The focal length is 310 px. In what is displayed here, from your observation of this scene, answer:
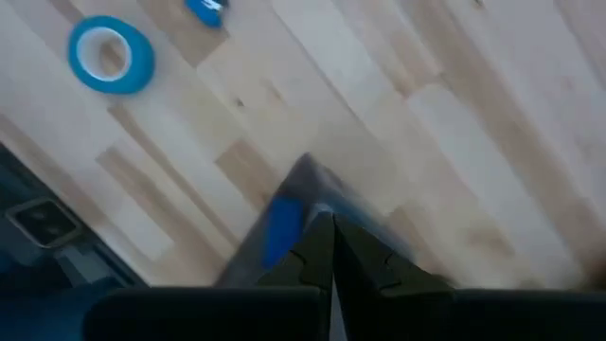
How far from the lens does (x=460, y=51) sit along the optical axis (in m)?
0.282

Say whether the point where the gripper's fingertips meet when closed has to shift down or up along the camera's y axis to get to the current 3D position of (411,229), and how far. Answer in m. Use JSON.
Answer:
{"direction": "down", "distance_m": 0.040}

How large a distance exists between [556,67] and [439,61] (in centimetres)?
11.0

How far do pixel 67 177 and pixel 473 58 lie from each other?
404mm

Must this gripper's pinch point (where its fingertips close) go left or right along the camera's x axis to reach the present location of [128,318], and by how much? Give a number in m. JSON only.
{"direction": "left", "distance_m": 0.031}

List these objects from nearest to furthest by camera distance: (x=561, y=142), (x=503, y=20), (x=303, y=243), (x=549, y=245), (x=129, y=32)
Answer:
(x=303, y=243) → (x=129, y=32) → (x=503, y=20) → (x=561, y=142) → (x=549, y=245)

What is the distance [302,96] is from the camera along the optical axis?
0.289 metres

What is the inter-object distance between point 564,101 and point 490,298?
0.352 meters

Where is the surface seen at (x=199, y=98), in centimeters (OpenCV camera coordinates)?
(-9.7, -6.8, 28.8)

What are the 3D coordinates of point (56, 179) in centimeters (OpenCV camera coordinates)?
(-24.3, 0.7, 30.1)

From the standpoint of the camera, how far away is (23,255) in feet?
0.846

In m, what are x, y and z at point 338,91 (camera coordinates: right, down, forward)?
(0.033, -0.075, 0.288)

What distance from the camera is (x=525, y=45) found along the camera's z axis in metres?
0.282

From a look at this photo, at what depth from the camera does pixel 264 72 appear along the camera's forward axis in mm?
284

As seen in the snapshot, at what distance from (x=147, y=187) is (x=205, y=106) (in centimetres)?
10.0

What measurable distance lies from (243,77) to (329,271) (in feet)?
0.824

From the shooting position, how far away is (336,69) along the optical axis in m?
0.285

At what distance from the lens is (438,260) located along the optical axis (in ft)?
1.058

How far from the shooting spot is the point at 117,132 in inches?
11.55

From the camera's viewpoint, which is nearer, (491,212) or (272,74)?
(272,74)

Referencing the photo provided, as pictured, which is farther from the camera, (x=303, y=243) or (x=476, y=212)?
(x=476, y=212)

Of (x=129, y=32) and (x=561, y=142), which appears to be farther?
(x=561, y=142)

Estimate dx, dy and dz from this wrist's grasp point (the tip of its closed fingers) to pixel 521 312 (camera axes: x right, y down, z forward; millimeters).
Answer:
(15, -2, -74)

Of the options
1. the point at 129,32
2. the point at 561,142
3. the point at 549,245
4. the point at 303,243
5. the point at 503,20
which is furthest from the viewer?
the point at 549,245

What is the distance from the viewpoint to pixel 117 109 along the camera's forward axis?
28.9cm

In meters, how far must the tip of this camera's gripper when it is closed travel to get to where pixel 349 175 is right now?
0.198

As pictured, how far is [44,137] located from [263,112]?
0.693ft
